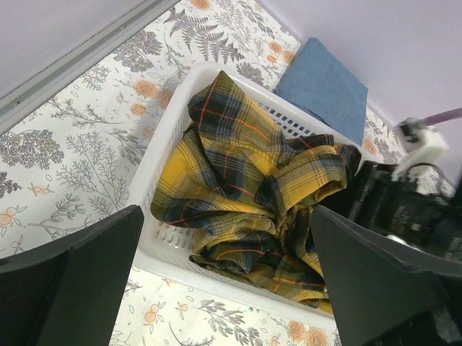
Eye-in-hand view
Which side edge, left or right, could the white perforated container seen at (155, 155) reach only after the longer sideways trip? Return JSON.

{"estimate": "right"}

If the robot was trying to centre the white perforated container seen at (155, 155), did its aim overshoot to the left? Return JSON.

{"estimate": "no"}

